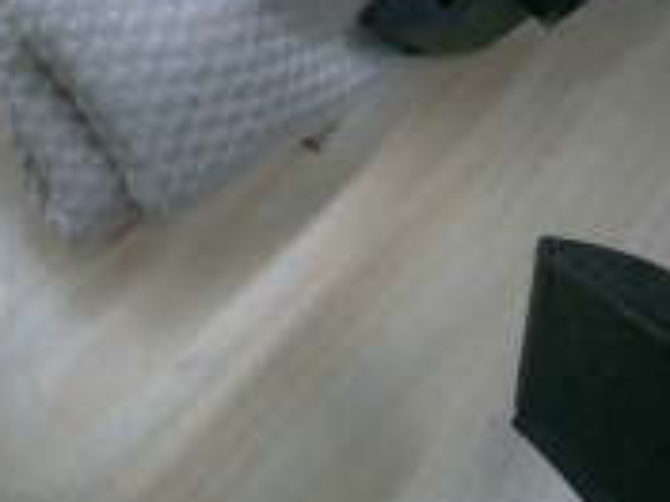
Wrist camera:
Measured from the camera, the spot at (177, 271) is 4.8 inches away.
Measured from the camera, the spot at (81, 70) is 3.7 inches away.
Measured from the camera, the spot at (576, 302) is 3.4 inches away.
Measured from the camera, the spot at (428, 374) is 5.0 inches away.
Measured from the camera, the spot at (416, 192) is 5.5 inches away.
Measured from the camera, the spot at (116, 488) is 4.3 inches away.
The spot at (268, 313) has a depth from the camera of 4.9 inches.
